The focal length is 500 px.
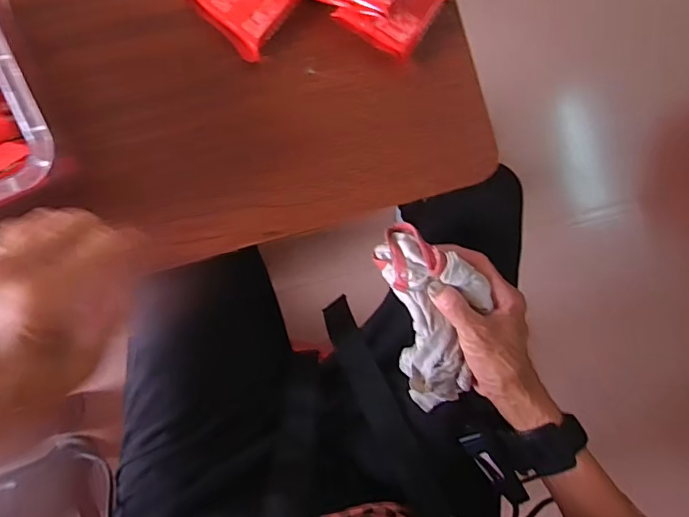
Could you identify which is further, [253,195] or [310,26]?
[253,195]

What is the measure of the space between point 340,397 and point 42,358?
31.3 cm

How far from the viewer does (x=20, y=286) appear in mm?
198

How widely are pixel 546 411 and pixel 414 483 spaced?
0.125 metres

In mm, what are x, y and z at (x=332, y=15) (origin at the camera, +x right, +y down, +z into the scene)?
(-11, -215, 427)

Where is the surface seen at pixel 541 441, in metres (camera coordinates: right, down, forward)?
(0.154, 0.142, 0.417)

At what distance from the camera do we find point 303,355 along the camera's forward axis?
1.808 feet

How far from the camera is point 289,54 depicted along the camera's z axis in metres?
0.441

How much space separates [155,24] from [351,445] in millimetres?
412

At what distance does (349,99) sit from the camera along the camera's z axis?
459mm

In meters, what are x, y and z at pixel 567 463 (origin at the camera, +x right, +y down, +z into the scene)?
(0.171, 0.156, 0.411)

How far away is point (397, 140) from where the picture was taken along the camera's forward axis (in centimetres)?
46.3

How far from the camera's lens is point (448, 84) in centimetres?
44.9

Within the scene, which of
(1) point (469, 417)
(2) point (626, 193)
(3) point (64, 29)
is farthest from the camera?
(2) point (626, 193)

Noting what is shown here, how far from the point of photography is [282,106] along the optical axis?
1.509 ft

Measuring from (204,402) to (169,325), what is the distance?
7.6 cm

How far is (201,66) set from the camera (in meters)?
0.441

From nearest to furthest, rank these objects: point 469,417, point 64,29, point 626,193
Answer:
point 64,29
point 469,417
point 626,193

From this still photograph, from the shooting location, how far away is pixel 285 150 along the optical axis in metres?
0.473

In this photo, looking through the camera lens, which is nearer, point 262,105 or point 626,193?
point 262,105

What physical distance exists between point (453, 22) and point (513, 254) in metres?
0.241

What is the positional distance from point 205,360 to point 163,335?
1.89 inches

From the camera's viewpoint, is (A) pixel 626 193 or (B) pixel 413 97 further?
(A) pixel 626 193
